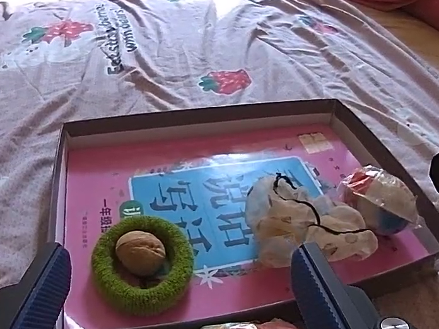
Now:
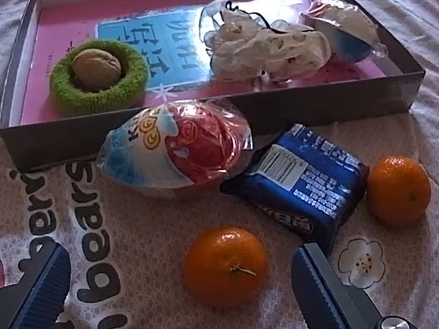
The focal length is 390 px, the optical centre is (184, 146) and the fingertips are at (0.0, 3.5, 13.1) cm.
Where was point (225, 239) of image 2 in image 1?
out of view
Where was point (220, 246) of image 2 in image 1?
out of view
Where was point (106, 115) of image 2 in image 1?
[162, 326]
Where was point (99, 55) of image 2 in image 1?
[145, 241]
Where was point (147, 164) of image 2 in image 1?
out of view
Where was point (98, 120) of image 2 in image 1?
out of view
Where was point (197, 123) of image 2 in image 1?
out of view
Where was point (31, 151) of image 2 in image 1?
out of view
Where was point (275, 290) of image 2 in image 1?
out of view
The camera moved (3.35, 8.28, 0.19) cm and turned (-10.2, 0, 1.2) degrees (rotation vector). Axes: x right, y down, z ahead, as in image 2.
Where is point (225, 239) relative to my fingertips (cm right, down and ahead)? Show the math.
Same point in image 1: out of view, so can't triangulate
Estimated depth ≈ 17.4 cm
Right of the camera = (x - centre x) · depth / focal length = (225 - 184) · 17.4 / 390 = 1.8 cm
Down from the camera = (y - centre y) · depth / focal length = (239 - 146) · 17.4 / 390 = 4.1 cm
Offset = (right, down, depth) - fingertips = (1.8, 4.1, 17.4) - (0.0, 3.5, 13.1) = (1.8, 0.6, 4.3) cm
Would closing now pinch that exact spot? no
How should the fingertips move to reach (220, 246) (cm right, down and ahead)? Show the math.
Same point in image 1: out of view, so can't triangulate
Estimated depth ≈ 17.1 cm
Right of the camera = (x - centre x) · depth / focal length = (220 - 184) · 17.1 / 390 = 1.6 cm
Down from the camera = (y - centre y) · depth / focal length = (246 - 146) · 17.1 / 390 = 4.4 cm
Offset = (right, down, depth) - fingertips = (1.6, 4.4, 17.1) - (0.0, 3.5, 13.1) = (1.6, 0.9, 4.0) cm
Would closing now pinch that exact spot? no
